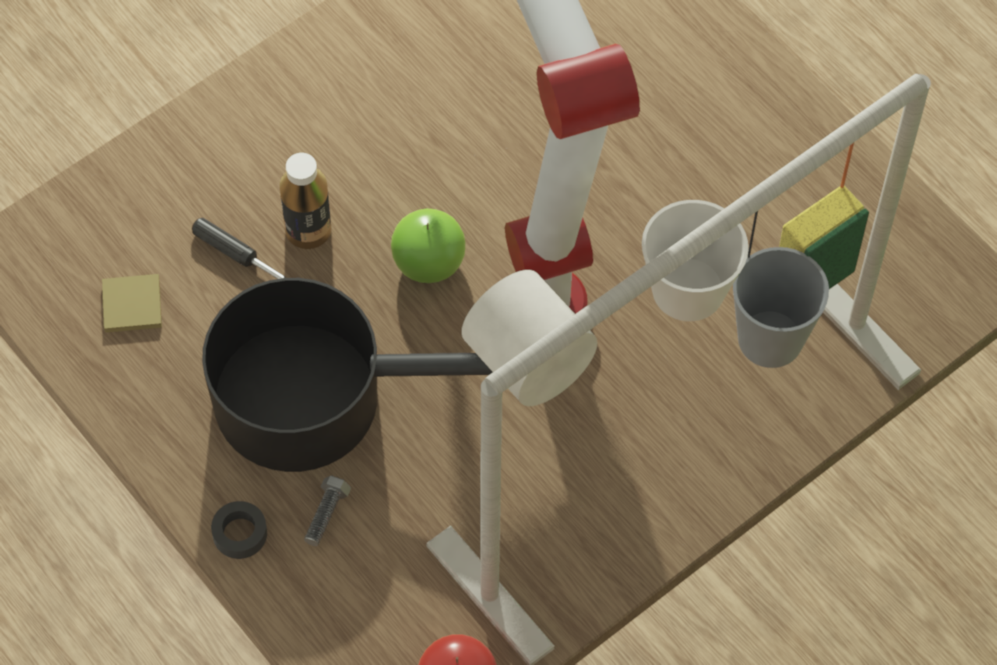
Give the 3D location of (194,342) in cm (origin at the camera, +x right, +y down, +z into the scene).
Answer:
(-30.8, 1.0, 270.4)

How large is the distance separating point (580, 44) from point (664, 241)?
0.639ft

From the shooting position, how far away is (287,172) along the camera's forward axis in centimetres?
265.3

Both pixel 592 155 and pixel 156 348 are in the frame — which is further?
pixel 156 348

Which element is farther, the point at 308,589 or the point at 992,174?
the point at 992,174

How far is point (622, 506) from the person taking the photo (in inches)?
103.21

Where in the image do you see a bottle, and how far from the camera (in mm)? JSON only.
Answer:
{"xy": [305, 202], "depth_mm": 2676}

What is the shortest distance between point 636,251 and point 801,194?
7.40 inches

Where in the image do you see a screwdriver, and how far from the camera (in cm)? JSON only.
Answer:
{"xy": [230, 245], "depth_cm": 273.3}

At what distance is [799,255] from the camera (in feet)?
7.721

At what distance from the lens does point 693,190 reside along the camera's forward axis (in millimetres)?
2791

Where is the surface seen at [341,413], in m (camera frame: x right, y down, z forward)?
(-0.151, 0.078, 2.561)

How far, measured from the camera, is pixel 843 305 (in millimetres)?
2715

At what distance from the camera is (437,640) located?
8.207 feet

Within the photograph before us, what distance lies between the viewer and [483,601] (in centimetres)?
256.1

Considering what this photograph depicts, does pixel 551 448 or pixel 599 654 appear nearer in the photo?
pixel 551 448

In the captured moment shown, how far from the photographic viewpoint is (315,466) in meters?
2.633

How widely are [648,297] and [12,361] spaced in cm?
132.2

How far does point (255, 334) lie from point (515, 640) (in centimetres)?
42.2
